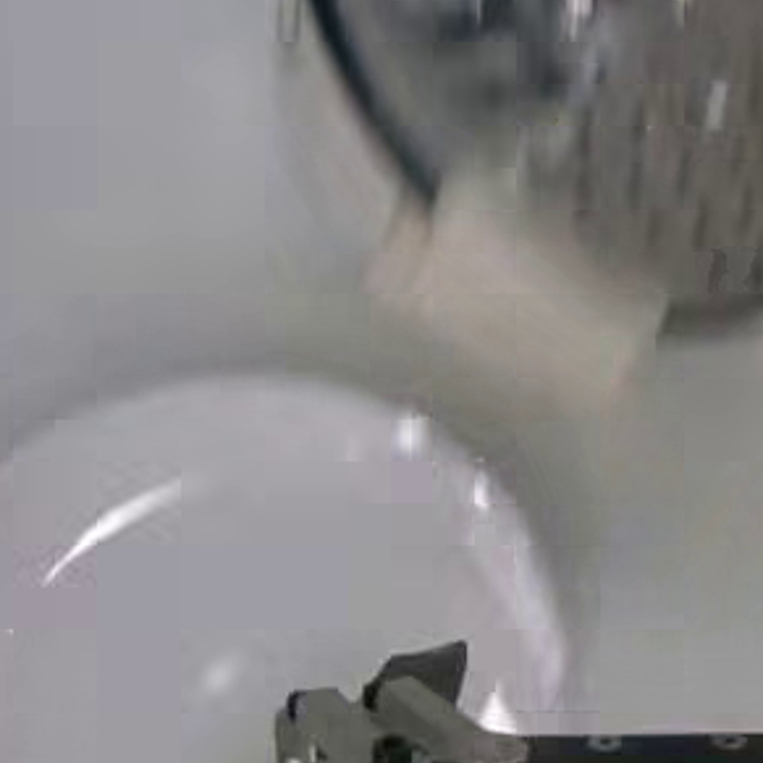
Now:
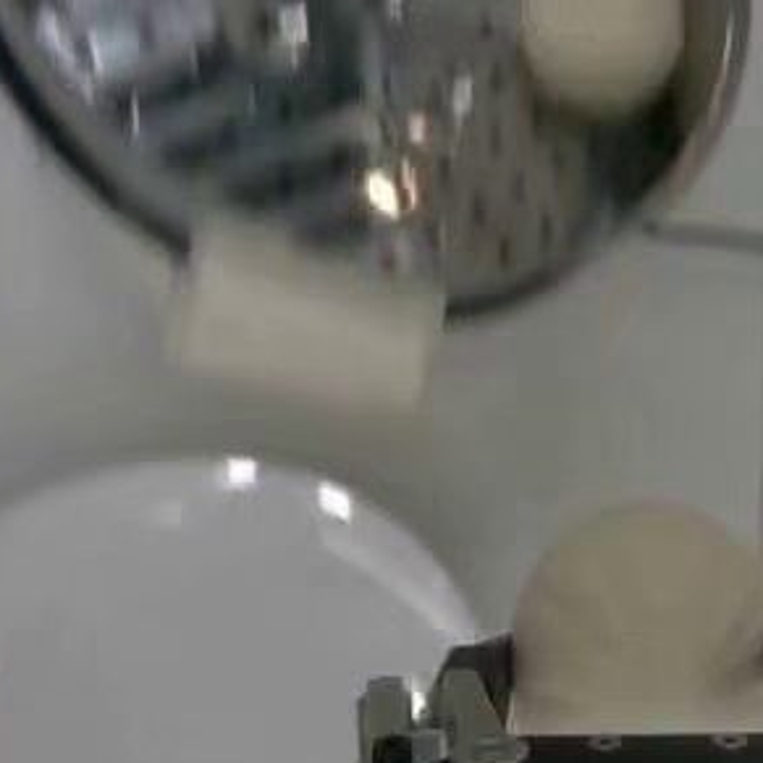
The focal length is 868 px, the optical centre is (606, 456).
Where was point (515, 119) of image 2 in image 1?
[761, 143]
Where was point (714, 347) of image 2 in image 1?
out of view
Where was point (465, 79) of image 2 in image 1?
[723, 86]
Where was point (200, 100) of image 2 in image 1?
[476, 45]
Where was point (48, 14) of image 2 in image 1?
out of view
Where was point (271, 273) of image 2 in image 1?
[514, 234]
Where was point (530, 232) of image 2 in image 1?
[745, 260]
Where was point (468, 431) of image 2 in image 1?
[601, 437]
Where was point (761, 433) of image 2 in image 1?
out of view
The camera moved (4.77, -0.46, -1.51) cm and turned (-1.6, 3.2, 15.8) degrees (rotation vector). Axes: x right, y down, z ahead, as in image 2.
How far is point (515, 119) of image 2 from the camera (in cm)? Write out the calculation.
Same point in image 1: (761, 143)
Lens distortion: small
Corrected for the turn = (761, 143) rotated by (1.6, -3.2, -15.8) degrees = (619, 93)
Disparity in x = 619 - 515 = 104 px
Pixels from centre = 619 - 606 = 13 px
Depth = (focal length · move right - pixels from centre · move ahead) / disparity = (868 · 4.77 - 13 · (-1.51)) / 104 = (4140.36 - (-19.63)) / 104 = 4159.99 / 104 = 40.0 cm
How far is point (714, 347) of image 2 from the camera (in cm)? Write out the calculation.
Same point in image 1: out of view, so can't triangulate
Depth ≈ 60.5 cm
